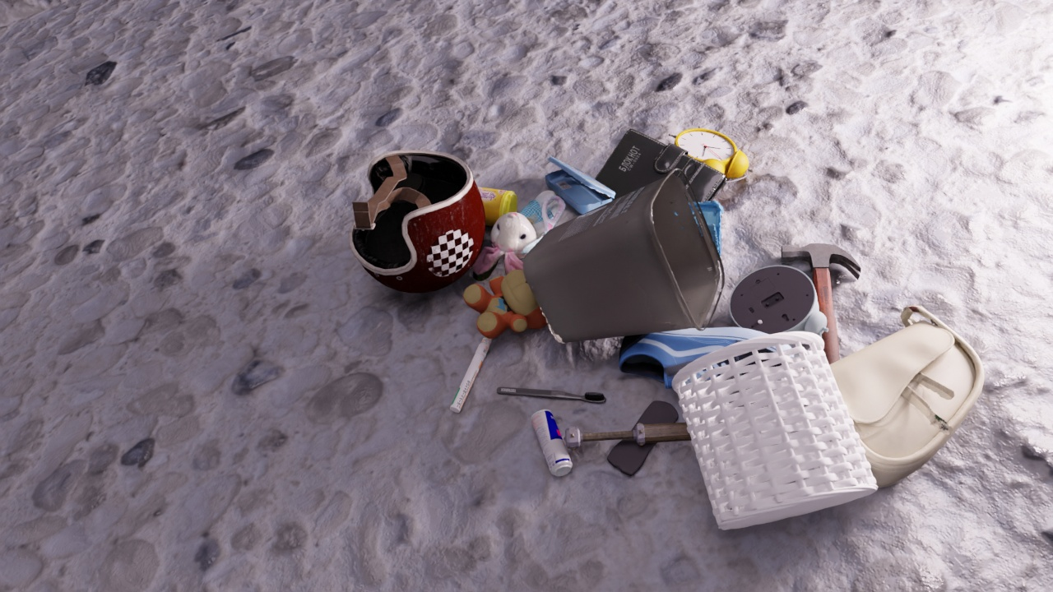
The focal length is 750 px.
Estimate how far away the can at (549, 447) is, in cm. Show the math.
Edge pixels: (539, 410), (564, 475)
Physical span across the line of sight ~ 9.9 cm
Apparent span = sqrt((564 - 539)**2 + (475 - 410)**2) = 70 px
Distance = focal length * physical span / apparent span = 750 * 9.9 / 70 = 106.1 cm
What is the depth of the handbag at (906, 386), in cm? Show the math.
Edge pixels: (856, 431), (969, 345)
Physical span across the line of sight ~ 18.1 cm
Apparent span = sqrt((969 - 856)**2 + (431 - 345)**2) = 142 px
Distance = focal length * physical span / apparent span = 750 * 18.1 / 142 = 95.6 cm
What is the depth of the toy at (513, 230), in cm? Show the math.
Edge pixels: (549, 189), (479, 281)
Physical span across the line of sight ~ 19.5 cm
Apparent span = sqrt((549 - 479)**2 + (281 - 189)**2) = 116 px
Distance = focal length * physical span / apparent span = 750 * 19.5 / 116 = 126.1 cm
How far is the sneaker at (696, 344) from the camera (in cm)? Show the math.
Edge pixels: (620, 351), (766, 334)
Physical span across the line of sight ~ 20.7 cm
Apparent span = sqrt((766 - 620)**2 + (351 - 334)**2) = 147 px
Distance = focal length * physical span / apparent span = 750 * 20.7 / 147 = 105.6 cm
